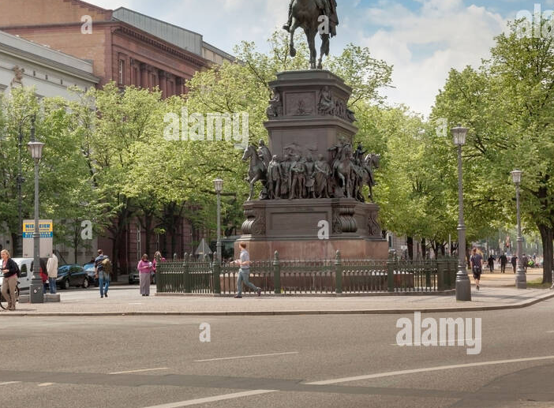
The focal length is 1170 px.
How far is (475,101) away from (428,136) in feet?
9.88

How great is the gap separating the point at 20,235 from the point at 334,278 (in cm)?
3085

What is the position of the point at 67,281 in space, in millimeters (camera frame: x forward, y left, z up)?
(67821, 12238, -4529)

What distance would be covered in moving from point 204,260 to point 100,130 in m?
36.5

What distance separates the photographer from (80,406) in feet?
40.8

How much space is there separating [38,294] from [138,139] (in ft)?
127

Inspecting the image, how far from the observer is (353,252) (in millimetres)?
39524

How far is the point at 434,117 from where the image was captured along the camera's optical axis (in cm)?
6115

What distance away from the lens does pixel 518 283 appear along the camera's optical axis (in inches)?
2131

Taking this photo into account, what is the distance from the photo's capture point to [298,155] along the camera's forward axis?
3962 centimetres

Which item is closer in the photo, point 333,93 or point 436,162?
point 333,93

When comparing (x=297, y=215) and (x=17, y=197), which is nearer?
(x=297, y=215)

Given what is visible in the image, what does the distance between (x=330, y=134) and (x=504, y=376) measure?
82.5ft

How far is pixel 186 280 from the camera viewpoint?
137ft

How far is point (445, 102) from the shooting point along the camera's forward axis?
6150 centimetres

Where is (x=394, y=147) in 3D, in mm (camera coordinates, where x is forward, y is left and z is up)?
(77344, -7748, 3748)

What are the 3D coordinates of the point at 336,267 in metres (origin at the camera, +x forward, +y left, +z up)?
(37.96, -1.92, -2.03)

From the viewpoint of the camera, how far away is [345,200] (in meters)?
39.2

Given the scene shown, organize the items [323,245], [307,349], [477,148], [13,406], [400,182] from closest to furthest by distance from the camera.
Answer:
[13,406] → [307,349] → [323,245] → [477,148] → [400,182]

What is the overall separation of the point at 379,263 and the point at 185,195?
2989cm

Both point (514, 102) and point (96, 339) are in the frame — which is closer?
point (96, 339)

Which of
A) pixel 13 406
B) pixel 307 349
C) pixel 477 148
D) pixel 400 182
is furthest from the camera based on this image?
pixel 400 182

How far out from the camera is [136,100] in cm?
7776
